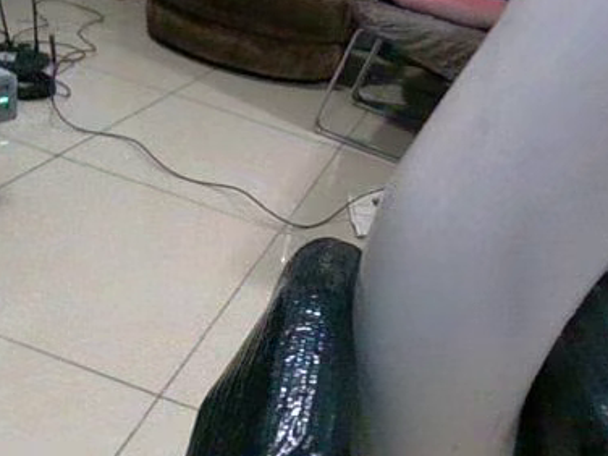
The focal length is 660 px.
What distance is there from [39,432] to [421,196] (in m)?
0.922

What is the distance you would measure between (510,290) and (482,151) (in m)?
0.013

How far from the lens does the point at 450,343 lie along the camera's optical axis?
0.063 m

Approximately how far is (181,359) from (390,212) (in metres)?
0.982

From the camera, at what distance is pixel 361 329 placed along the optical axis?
0.227 ft

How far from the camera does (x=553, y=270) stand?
59 millimetres

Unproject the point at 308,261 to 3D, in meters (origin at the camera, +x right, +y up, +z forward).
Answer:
(0.001, -0.004, 0.073)

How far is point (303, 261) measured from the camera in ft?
0.241

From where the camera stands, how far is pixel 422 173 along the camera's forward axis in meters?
0.062

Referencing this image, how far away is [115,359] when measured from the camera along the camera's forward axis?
98.8 cm

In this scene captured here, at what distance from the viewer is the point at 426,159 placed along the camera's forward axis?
6.3 centimetres

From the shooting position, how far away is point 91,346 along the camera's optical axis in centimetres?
99.9

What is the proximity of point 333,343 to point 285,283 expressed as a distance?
0.41 inches

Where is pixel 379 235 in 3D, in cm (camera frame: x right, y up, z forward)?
(0.8, -0.1, 6.7)

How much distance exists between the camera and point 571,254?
0.058 metres

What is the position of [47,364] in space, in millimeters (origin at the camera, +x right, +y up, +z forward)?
(-357, -191, 963)
